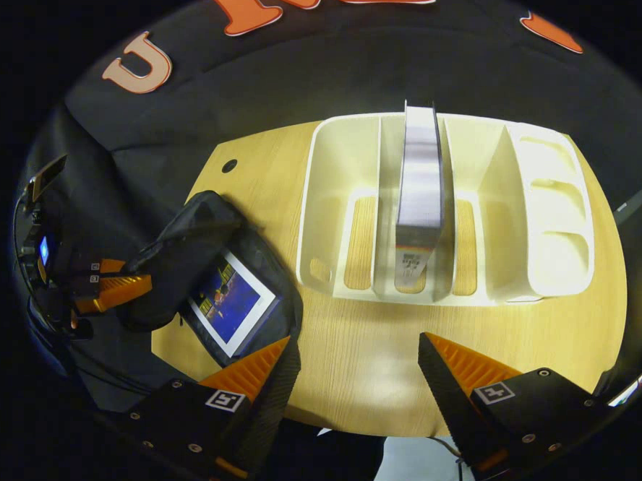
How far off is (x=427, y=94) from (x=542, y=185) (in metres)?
0.351

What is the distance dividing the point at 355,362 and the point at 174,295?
312mm

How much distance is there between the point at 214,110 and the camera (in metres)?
0.501

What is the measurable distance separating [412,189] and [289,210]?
34.4 cm

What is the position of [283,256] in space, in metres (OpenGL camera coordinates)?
(-0.069, -0.033, -0.419)

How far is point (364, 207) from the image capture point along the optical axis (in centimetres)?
40.0

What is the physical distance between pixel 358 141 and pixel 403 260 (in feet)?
0.672

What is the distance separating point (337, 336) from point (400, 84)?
55.2 centimetres

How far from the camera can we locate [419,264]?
0.195 metres

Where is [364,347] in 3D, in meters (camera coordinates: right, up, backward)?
(0.060, -0.178, -0.304)

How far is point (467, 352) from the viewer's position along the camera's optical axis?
0.093 m

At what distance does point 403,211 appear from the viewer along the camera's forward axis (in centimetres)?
13.3

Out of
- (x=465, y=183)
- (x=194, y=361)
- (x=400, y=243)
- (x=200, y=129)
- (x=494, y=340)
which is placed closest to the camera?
(x=400, y=243)

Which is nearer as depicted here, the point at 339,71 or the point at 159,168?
the point at 339,71

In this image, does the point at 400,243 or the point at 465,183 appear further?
the point at 465,183

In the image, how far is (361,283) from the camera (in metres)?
0.349

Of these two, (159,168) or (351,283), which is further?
(159,168)

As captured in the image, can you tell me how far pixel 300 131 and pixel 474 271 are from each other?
1.823 feet

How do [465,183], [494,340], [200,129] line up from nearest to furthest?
[494,340] < [465,183] < [200,129]

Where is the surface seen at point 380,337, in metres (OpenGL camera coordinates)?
(0.083, -0.159, -0.302)

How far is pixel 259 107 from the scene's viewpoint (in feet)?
1.652

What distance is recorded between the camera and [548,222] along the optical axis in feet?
0.504

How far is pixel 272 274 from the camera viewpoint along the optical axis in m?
0.386
